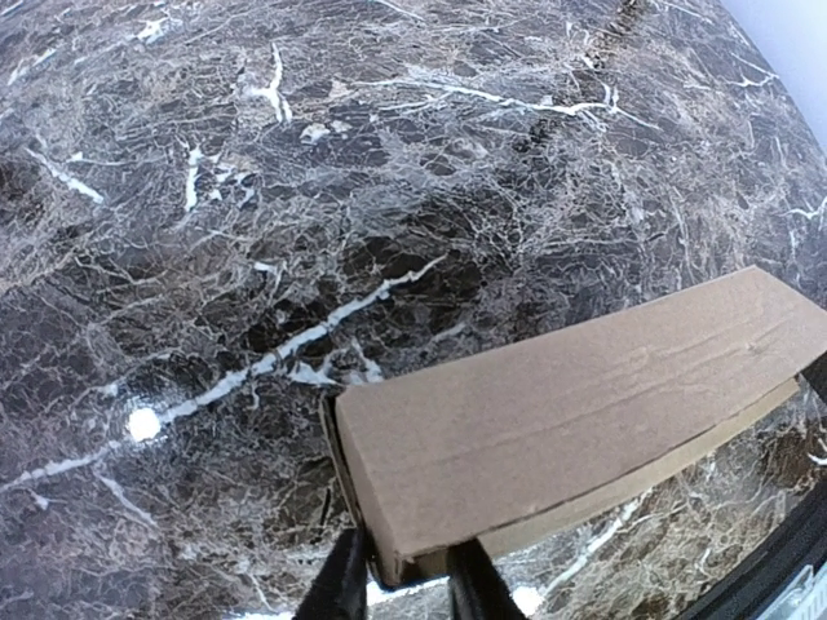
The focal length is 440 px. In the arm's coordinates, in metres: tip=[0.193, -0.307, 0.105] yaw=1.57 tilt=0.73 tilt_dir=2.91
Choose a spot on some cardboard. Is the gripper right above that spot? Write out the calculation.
Cardboard: pixel (500, 446)
Where the gripper would land: (413, 546)
Error right in the image ≈ 0.019 m
Error up in the image ≈ 0.024 m
Image right, in the arm's axes = (cos(yaw), sin(yaw)) = (cos(1.57), sin(1.57)) = (0.001, 1.000)
Image up, in the arm's axes = (-sin(yaw), cos(yaw)) = (-1.000, 0.001)
Move = error right * image right + error up * image up = 0.019 * (0.001, 1.000) + 0.024 * (-1.000, 0.001) = (-0.024, 0.019) m
Goal = tip + move = (0.193, -0.307) + (-0.024, 0.019) = (0.169, -0.288) m
Distance to move = sqrt((-0.024)^2 + 0.019^2) = 0.031 m
Lined up (within 0.02 m)? 0.031 >= 0.02, so no
